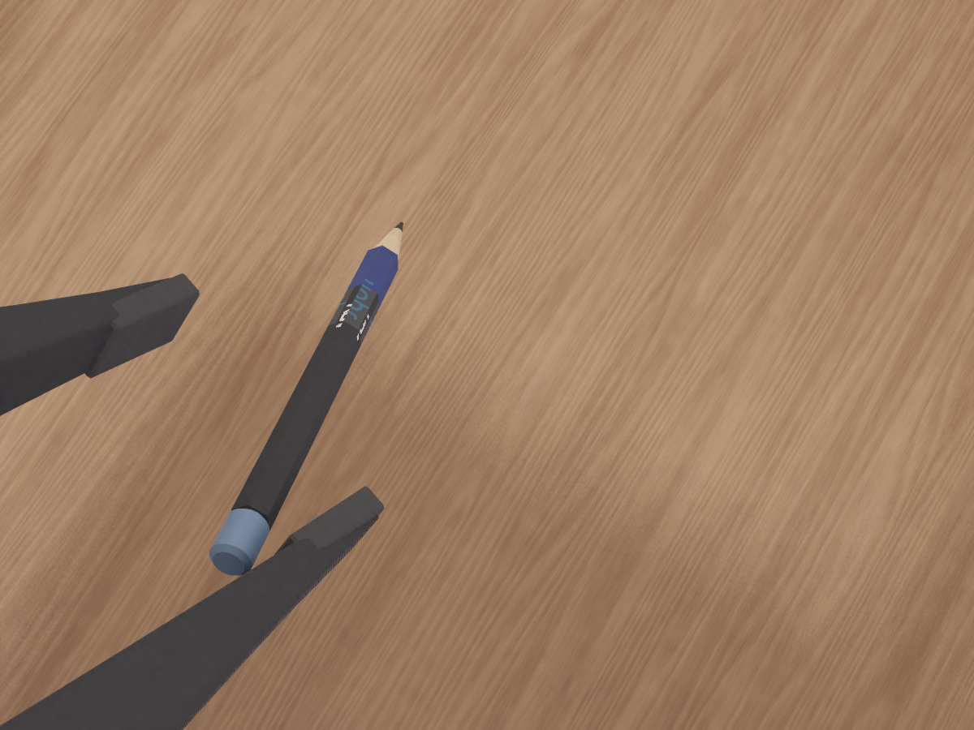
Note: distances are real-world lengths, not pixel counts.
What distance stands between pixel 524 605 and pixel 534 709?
9.6 centimetres

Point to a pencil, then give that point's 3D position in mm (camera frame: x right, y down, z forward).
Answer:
(305, 412), at (-34, 9, 267)

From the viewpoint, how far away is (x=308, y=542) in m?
0.24

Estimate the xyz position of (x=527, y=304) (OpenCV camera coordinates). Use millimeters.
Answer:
(40, -61, 1434)

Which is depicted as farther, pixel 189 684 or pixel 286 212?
pixel 286 212

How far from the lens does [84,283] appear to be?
1440 mm

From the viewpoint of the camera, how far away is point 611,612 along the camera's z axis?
1.35m

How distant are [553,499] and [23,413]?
52.7cm

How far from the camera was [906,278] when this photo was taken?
4.729ft

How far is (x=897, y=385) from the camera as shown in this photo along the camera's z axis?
1.41m

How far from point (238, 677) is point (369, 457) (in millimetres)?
241

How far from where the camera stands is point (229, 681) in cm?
132.8

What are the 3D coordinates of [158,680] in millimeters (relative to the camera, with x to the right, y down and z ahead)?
(-48, 46, 208)

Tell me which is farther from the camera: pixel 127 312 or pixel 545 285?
pixel 545 285

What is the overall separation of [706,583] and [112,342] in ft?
3.79

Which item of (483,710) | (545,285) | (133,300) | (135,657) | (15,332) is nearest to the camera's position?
(135,657)

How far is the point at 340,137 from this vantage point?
148.6cm

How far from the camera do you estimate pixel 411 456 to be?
138.9cm
